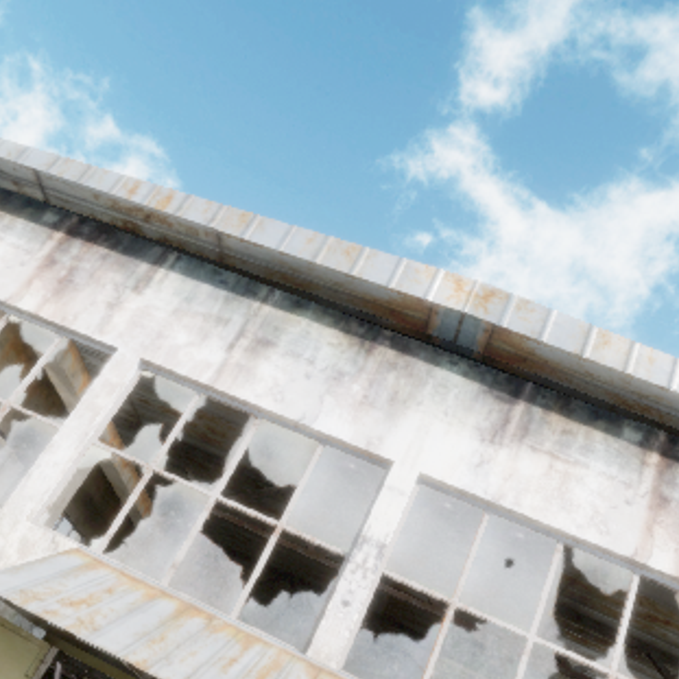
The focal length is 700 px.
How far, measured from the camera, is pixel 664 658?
46.7 ft

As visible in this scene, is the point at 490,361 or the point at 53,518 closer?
the point at 490,361

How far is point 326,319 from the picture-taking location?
10.0 m

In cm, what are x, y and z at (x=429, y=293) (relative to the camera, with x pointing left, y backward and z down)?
(-117, -957, -55)

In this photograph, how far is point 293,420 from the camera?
9034 millimetres

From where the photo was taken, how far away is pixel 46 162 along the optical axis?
10788 mm

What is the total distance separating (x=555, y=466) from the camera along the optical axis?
8804 mm

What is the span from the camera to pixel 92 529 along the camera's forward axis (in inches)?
833

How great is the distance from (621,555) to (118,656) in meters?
5.81

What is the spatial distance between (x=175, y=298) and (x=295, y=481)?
6988 millimetres

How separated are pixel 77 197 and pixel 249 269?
2912 millimetres

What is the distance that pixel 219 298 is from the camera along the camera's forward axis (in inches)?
401

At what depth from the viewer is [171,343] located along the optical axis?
967cm

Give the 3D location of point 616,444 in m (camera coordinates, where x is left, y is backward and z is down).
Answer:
(-3.52, -9.04, 1.39)

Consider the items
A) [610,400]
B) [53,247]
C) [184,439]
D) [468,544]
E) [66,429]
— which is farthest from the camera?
[184,439]

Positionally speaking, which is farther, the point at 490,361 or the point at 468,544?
the point at 468,544

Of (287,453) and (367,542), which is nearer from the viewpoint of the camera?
(367,542)

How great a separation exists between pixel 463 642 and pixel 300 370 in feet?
45.6

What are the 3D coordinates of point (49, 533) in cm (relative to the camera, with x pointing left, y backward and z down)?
(348, -793, 234)

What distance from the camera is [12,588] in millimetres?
6134

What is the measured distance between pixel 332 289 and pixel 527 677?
15238 mm

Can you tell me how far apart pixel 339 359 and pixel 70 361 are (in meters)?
5.02

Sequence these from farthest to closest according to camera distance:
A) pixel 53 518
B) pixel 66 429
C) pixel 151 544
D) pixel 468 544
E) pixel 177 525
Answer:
pixel 177 525 → pixel 151 544 → pixel 468 544 → pixel 53 518 → pixel 66 429
